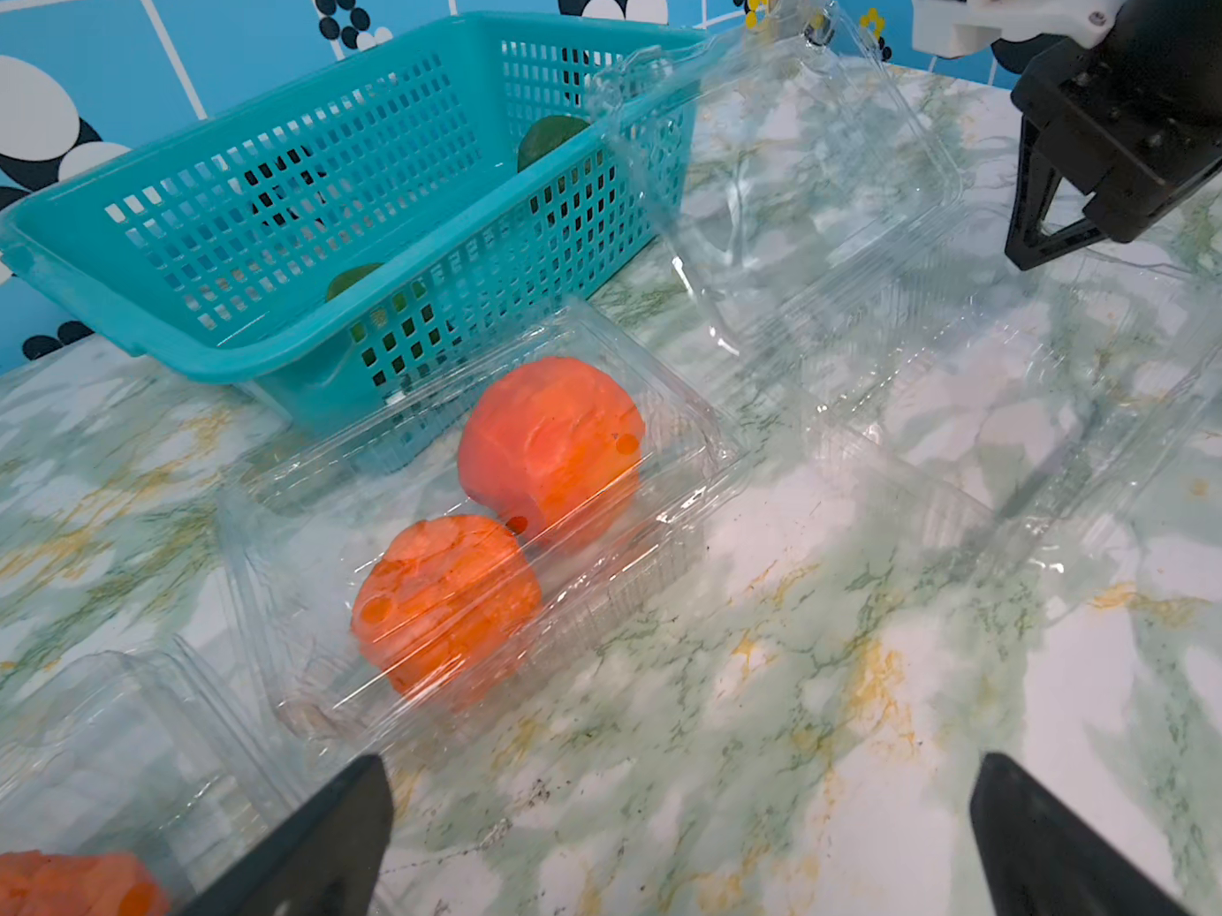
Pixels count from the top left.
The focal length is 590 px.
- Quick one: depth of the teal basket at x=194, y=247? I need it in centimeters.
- 37.3 centimeters.
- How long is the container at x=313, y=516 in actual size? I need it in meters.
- 0.236 meters.
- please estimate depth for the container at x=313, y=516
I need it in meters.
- 0.299 meters.
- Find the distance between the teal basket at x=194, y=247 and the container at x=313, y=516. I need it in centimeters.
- 20.5 centimeters.
